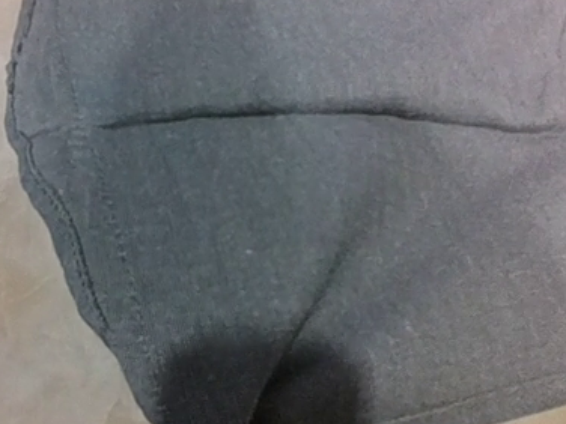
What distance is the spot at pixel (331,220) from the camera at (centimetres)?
16.9 cm
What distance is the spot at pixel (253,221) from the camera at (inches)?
6.7 in
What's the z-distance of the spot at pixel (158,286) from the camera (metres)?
0.166 m
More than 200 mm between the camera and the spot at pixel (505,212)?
Nope
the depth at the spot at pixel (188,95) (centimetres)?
17.9 cm
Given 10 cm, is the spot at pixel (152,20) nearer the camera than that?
Nope
